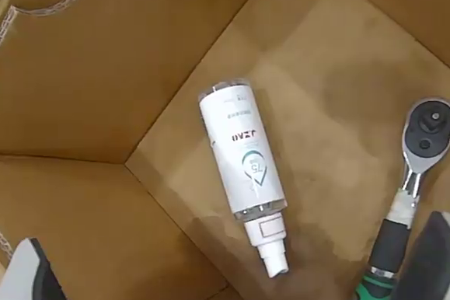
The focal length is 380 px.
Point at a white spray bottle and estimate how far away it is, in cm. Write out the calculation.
Location: (247, 169)
Edges: (221, 83), (279, 274)
Apparent size = sqrt((279 - 221)^2 + (274 - 83)^2) = 200 px
Physical size: about 13.5 cm
Depth = focal length * physical size / apparent size = 380 * 13.5 / 200 = 25.6 cm
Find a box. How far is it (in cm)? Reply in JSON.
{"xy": [87, 46], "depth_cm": 20.8}
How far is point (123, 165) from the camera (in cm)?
32.5
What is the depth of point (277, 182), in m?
0.252
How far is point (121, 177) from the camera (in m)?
0.308
